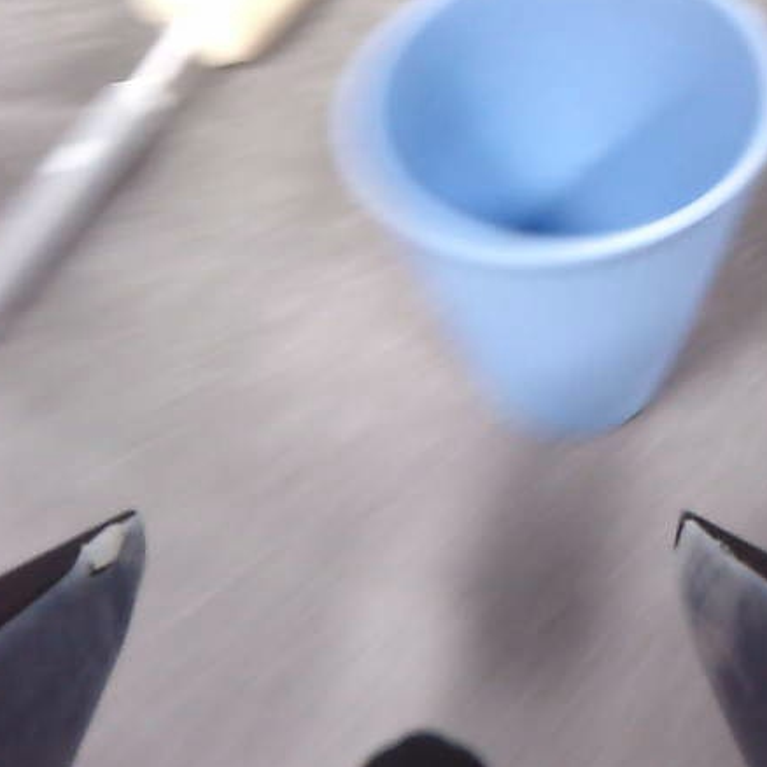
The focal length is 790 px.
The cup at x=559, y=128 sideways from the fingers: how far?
right: 3.5 cm
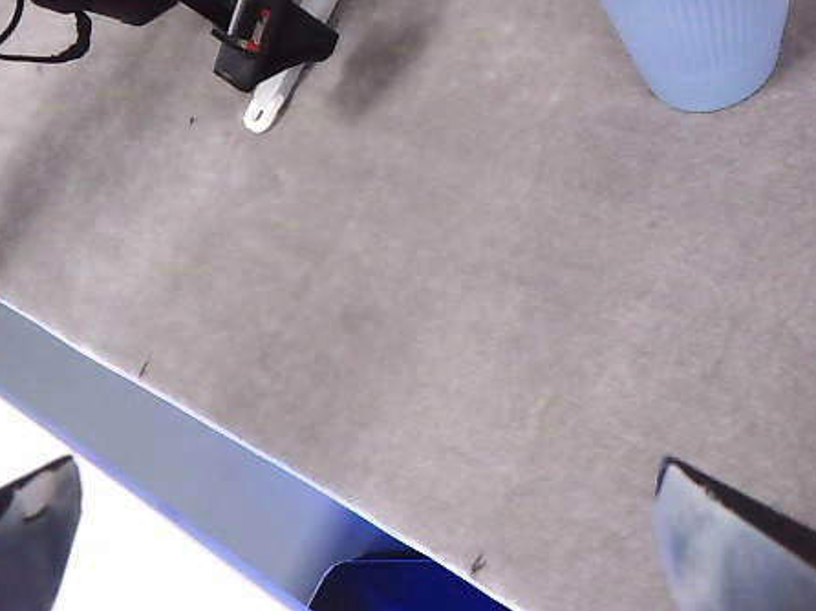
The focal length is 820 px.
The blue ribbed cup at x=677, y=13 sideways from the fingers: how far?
right: 10.9 cm
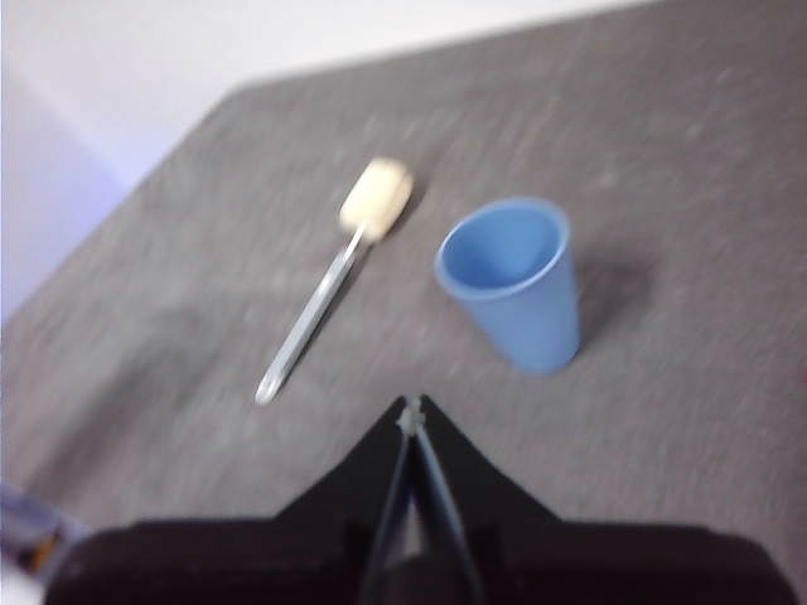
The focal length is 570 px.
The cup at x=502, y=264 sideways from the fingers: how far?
right: 6.4 cm
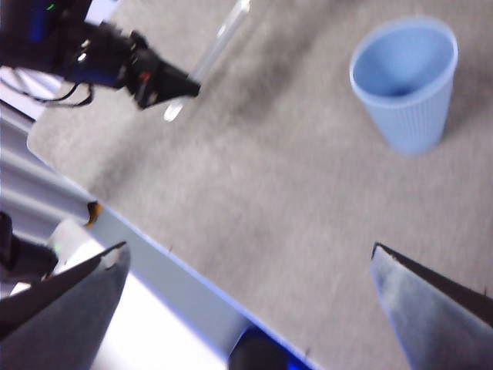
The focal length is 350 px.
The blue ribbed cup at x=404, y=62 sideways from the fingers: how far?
right: 14.5 cm
